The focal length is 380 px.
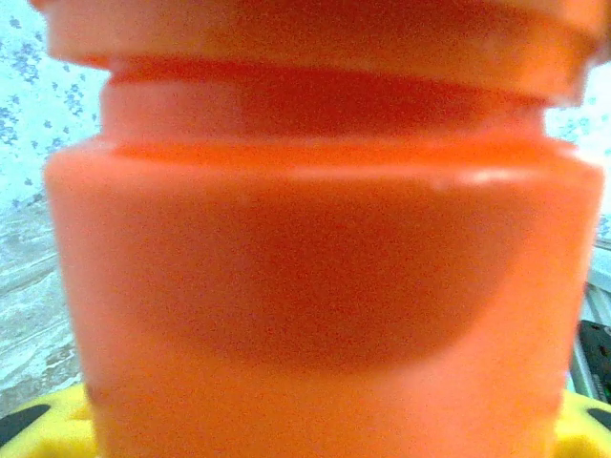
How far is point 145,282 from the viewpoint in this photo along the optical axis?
4.5cm

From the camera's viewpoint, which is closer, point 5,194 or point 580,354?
point 580,354

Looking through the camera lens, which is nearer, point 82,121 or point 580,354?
point 580,354

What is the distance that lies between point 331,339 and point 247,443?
0.018m

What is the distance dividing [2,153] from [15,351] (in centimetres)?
28.3

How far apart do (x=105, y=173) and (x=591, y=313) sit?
605 mm

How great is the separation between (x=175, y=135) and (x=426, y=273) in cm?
3.4

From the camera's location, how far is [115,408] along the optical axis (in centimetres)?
5.3

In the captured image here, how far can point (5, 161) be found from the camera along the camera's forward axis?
49.0cm

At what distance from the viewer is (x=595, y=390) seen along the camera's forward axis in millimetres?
395

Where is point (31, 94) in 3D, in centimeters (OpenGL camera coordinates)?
(-37.7, 18.2, -50.1)

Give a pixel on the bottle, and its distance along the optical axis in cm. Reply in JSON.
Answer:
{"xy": [315, 286], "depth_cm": 4.2}

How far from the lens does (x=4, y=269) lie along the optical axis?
41.9cm

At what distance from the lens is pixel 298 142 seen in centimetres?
4.3

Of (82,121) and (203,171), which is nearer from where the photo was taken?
(203,171)

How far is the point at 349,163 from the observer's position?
4.1 cm

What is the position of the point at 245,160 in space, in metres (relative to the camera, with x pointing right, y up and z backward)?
(-0.007, 0.008, -0.042)

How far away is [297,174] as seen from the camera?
4.0 cm
